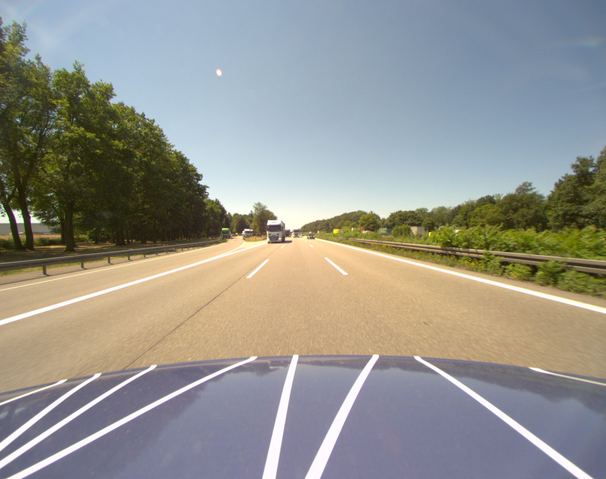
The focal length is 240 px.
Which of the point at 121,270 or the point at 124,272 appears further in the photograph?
the point at 121,270

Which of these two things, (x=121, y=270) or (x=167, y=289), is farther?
(x=121, y=270)

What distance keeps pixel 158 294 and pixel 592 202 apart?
6041cm

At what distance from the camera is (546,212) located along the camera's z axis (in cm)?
6360

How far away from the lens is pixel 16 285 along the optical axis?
29.7ft

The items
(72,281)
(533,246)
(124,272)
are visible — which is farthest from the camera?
(124,272)

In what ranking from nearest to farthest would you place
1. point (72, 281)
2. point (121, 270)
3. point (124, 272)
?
point (72, 281) → point (124, 272) → point (121, 270)

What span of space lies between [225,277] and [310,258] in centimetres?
710

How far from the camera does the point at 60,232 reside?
45336 mm

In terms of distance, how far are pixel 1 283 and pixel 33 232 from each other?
30.0 metres

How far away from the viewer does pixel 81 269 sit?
12.4 meters

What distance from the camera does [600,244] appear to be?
6.58 m

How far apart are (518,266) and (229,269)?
1100 cm

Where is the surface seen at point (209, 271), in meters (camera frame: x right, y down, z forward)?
(-4.38, 1.50, 10.95)

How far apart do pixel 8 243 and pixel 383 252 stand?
50289mm

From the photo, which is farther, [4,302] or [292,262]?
[292,262]

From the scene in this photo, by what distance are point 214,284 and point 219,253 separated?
1492 cm

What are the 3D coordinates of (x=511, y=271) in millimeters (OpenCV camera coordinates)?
(7280, 1098, 8515)

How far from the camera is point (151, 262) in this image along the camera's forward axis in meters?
15.8

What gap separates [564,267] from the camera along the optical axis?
6.27m

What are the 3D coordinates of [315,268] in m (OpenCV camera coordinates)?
(0.54, 1.34, 10.89)

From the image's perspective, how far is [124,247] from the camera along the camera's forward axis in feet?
111

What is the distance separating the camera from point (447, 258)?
12.0 m
